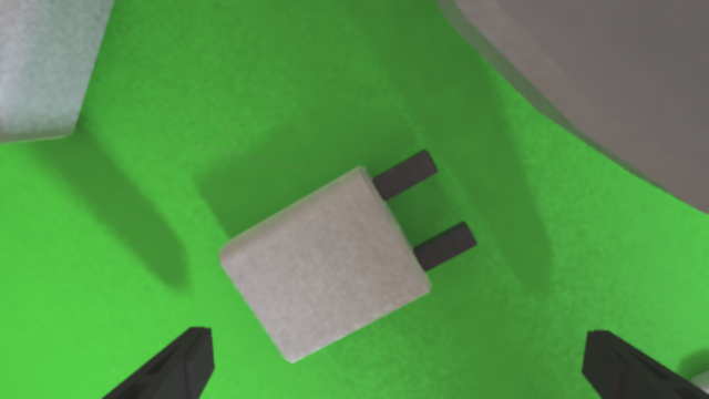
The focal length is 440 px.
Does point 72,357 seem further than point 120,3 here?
Yes

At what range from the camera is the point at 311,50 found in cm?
11.2

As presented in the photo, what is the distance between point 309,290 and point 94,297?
67mm

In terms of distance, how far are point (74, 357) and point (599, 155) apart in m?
0.163

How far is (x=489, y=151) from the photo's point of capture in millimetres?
117

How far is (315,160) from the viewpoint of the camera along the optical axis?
0.118 metres

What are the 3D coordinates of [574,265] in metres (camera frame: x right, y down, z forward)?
(0.063, 0.019, 0.124)

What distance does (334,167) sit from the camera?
11.9 cm

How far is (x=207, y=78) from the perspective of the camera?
0.374 ft

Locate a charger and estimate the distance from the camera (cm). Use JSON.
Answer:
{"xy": [47, 64], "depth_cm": 9.4}

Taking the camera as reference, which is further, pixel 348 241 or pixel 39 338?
pixel 39 338

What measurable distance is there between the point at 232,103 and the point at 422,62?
0.167ft

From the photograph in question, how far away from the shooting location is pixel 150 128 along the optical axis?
0.117 m

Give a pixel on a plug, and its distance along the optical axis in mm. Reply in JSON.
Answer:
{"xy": [337, 258], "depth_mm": 109}

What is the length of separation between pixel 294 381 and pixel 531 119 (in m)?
0.102

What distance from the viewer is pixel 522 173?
0.118 m

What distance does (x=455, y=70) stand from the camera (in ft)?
0.370

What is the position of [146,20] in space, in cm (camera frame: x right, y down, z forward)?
(-5.3, -4.6, 11.1)
